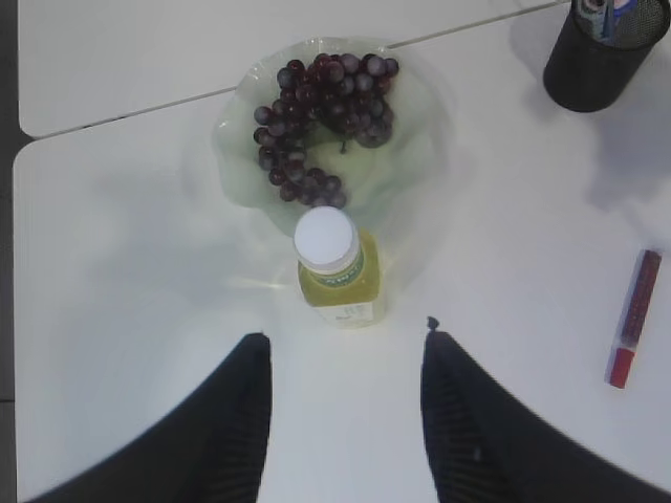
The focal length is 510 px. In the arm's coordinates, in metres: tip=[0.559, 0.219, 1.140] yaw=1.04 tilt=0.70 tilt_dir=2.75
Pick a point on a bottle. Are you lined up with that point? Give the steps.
Bottle: pixel (336, 271)
Spot straight below the gripper: (387, 399)
Gap right in the picture ≈ -0.026 m
Gap up in the picture ≈ 0.074 m
Picture right, in the arm's axes = (cos(yaw), sin(yaw)) = (cos(1.04), sin(1.04)) = (0.506, 0.862)
Picture up, in the arm's axes = (-sin(yaw), cos(yaw)) = (-0.862, 0.506)
Move = gap right · picture right + gap up · picture up = -0.026 · (0.506, 0.862) + 0.074 · (-0.862, 0.506) = (-0.077, 0.015) m
New position = tip + move = (0.559, 0.219) + (-0.077, 0.015) = (0.482, 0.234) m
Length of the move = √((-0.077)² + 0.015²) = 0.078 m
Lined up (within 0.02 m)? 0.078 ≥ 0.02, so no
